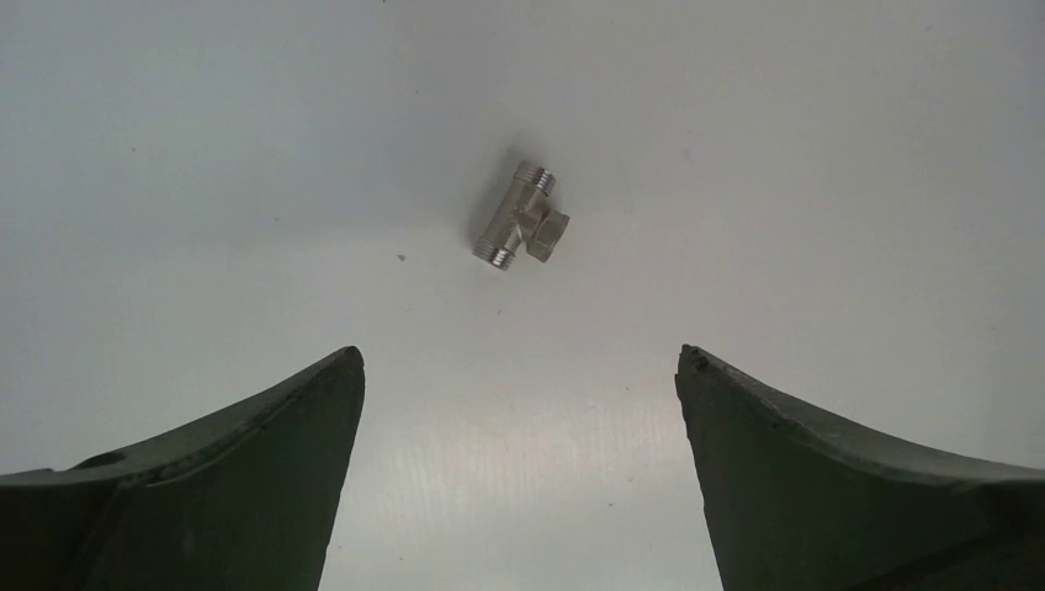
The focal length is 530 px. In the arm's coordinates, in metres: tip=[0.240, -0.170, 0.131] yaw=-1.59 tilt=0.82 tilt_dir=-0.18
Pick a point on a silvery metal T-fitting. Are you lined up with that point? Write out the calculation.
Silvery metal T-fitting: at (528, 222)
Where the gripper would land if lowered vertically: (481, 314)
Error right in the picture ≈ 0.021 m
Error up in the picture ≈ 0.045 m
Picture right, in the arm's axes = (cos(yaw), sin(yaw)) = (cos(-1.59), sin(-1.59)) = (-0.019, -1.000)
Picture up, in the arm's axes = (-sin(yaw), cos(yaw)) = (1.000, -0.019)
Move = error right × picture right + error up × picture up = 0.021 × (-0.019, -1.000) + 0.045 × (1.000, -0.019) = (0.045, -0.022) m
Goal = tip + move = (0.240, -0.170) + (0.045, -0.022) = (0.285, -0.192) m
Length of the move = √(0.045² + (-0.022)²) = 0.050 m
Lined up (within 0.02 m)? 0.050 ≥ 0.02, so no
